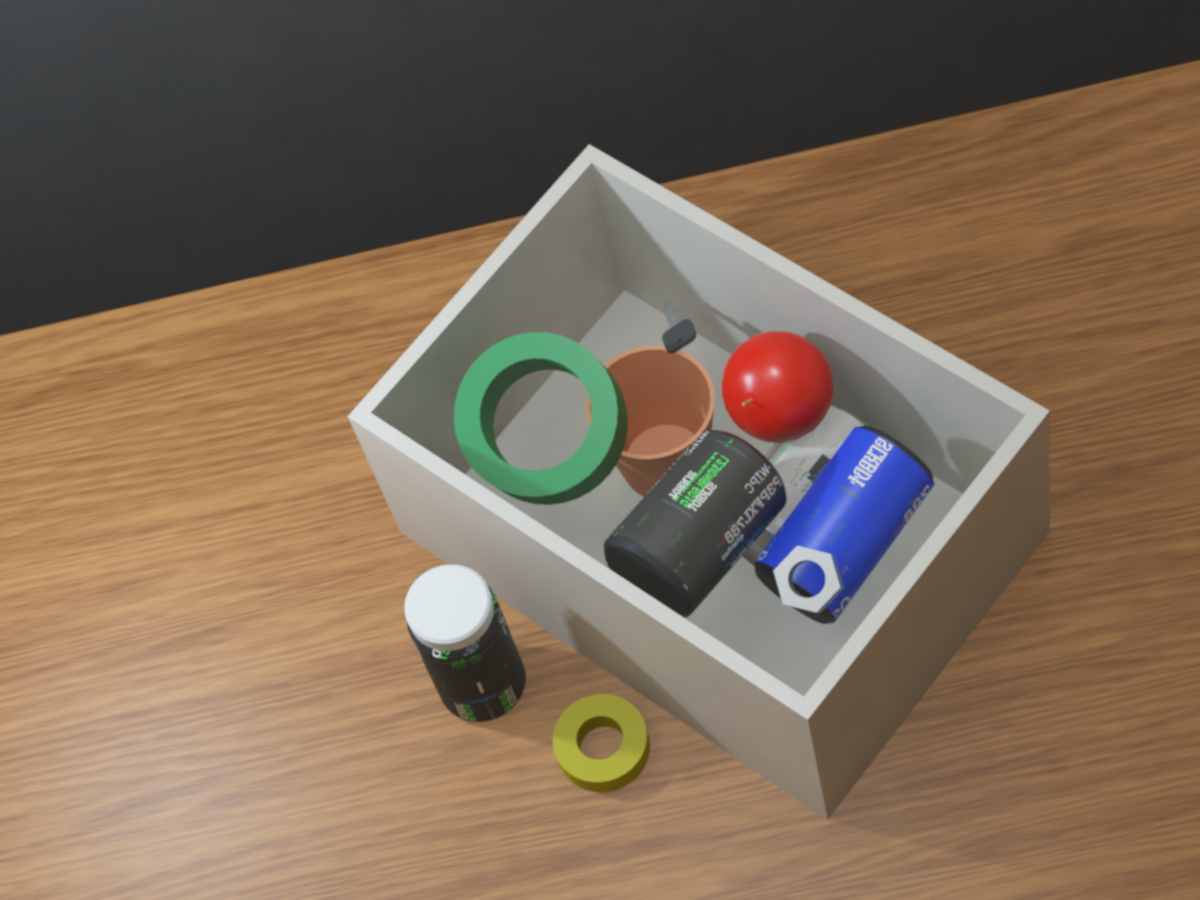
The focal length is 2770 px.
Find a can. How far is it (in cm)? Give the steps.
Pixel: (849, 516)
Opposite edges: (805, 494), (884, 552)
Apparent span = sqrt((884 - 805)^2 + (552 - 494)^2) = 98 px
Physical span: about 6.4 cm
Depth = focal length * physical span / apparent span = 2770 * 6.4 / 98 = 180.9 cm
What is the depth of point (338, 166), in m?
2.344
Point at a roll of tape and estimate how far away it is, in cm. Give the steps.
Pixel: (594, 718)
Opposite edges: (586, 697), (616, 789)
Apparent span = sqrt((616 - 586)^2 + (789 - 697)^2) = 97 px
Physical span: about 6.8 cm
Depth = focal length * physical span / apparent span = 2770 * 6.8 / 97 = 194.2 cm
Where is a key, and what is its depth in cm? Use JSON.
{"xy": [677, 331], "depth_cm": 192.8}
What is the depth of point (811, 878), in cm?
182.0
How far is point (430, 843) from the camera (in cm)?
187.1
